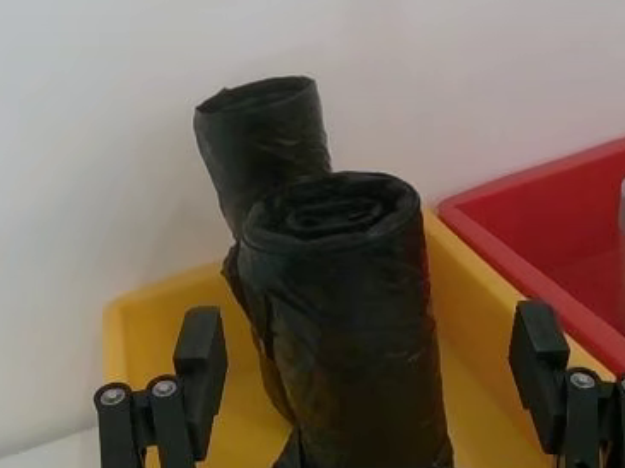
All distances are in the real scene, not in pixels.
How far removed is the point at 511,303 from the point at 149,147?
0.180m

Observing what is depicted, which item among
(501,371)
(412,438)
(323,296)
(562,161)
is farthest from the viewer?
(562,161)

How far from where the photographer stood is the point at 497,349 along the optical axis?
0.306m

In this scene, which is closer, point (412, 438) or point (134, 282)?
point (412, 438)

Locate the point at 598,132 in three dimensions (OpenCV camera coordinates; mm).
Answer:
(172, -61, 399)

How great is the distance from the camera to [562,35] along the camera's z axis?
366 millimetres

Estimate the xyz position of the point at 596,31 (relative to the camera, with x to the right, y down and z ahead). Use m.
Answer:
(0.160, -0.114, 0.374)

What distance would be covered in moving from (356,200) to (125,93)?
16.3 centimetres

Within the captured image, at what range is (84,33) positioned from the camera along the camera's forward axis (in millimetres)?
286

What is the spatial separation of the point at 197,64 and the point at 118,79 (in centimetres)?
3.5

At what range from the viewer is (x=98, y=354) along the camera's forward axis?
365mm

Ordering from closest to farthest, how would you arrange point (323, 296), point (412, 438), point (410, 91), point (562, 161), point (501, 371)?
point (323, 296) < point (412, 438) < point (501, 371) < point (410, 91) < point (562, 161)

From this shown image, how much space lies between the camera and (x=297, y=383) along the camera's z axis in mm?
194

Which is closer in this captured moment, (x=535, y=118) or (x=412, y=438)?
(x=412, y=438)

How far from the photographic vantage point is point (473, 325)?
0.325 metres

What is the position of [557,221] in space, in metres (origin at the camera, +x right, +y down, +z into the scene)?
(0.147, -0.008, 0.397)

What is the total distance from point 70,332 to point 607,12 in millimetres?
339

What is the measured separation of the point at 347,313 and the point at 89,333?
22.8 cm

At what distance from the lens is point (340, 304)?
169 millimetres

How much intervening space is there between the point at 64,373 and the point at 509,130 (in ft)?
0.910

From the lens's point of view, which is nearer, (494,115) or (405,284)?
(405,284)

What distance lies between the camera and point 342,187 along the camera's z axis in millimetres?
189

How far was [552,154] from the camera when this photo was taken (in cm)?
39.3
